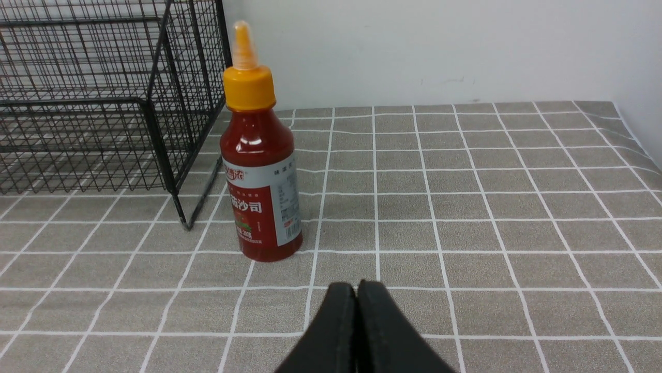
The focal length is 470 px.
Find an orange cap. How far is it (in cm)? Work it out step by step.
Position in the image: (246, 76)
Endpoints: (240, 20), (252, 110)
Size in the image = √((252 − 240)² + (110 − 20)²) = 91 px
True size ≈ 5.4 cm
Distance = focal length × true size / size in the image = 470 × 5.4 / 91 = 27.9 cm
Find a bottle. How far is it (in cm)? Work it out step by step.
Position in the image: (256, 139)
Endpoints: (238, 21), (275, 260)
Size in the image = √((275 − 238)² + (260 − 21)²) = 242 px
True size ≈ 17.5 cm
Distance = focal length × true size / size in the image = 470 × 17.5 / 242 = 34.0 cm
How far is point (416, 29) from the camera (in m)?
0.53
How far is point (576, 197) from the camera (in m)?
0.42
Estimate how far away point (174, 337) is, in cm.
31.2
